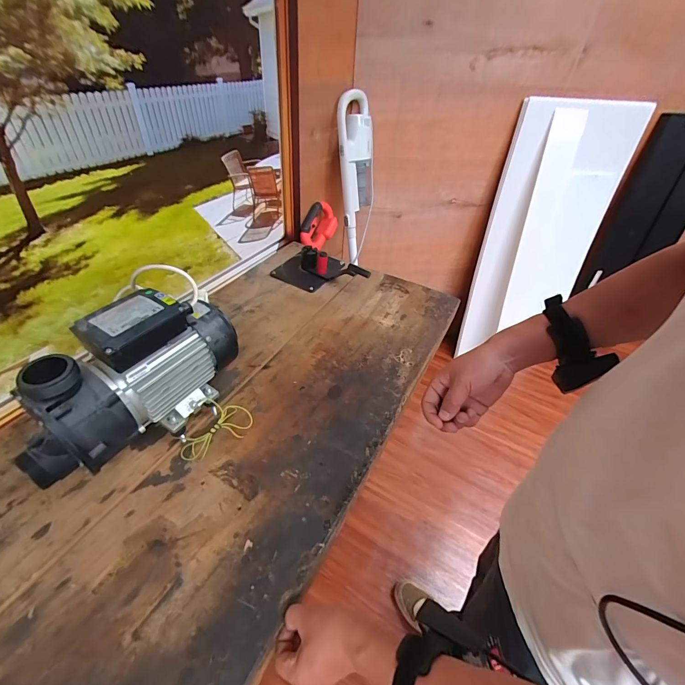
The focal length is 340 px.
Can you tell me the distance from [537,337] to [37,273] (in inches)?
30.64

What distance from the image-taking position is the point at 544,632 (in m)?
0.37

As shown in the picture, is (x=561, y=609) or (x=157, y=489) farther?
(x=157, y=489)

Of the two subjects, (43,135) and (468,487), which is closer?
(43,135)

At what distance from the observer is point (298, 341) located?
32.25 inches

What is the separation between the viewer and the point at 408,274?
65.03 inches

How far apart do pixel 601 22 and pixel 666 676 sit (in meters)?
1.59

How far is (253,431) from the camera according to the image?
0.63m

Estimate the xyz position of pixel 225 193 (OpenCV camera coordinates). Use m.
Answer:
(-0.286, -0.361, 0.819)

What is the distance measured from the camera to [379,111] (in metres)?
1.10

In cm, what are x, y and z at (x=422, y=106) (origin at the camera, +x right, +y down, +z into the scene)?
(26.4, -77.7, 111.2)

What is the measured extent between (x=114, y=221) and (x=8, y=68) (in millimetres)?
234

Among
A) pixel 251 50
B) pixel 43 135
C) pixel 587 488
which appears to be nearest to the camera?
pixel 587 488

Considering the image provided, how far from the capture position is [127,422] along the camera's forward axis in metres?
0.48

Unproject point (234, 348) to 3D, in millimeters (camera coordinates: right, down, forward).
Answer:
(-196, 12, 613)

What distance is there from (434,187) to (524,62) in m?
0.45

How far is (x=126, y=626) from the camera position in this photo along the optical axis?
415mm

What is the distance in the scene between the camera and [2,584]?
44.0 centimetres

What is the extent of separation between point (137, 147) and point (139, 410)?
482 millimetres

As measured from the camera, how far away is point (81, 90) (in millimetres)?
520

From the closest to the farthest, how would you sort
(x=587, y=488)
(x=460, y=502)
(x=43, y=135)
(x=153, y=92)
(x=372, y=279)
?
(x=587, y=488) < (x=43, y=135) < (x=153, y=92) < (x=372, y=279) < (x=460, y=502)

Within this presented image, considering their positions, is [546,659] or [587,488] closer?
[587,488]

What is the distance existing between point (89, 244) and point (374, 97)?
0.93 meters
